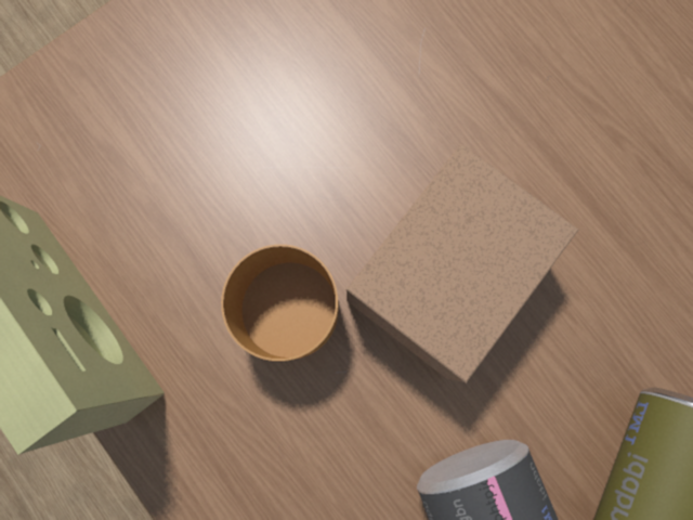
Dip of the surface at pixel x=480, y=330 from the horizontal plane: 0 deg
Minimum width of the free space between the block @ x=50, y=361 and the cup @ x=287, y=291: 69 millimetres
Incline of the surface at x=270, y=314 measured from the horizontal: 0 deg
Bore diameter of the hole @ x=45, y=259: 24 millimetres
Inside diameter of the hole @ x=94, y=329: 54 millimetres
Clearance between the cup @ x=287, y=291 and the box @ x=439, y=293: 6 millimetres
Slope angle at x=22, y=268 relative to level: 90 deg
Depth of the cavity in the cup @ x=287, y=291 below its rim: 63 millimetres
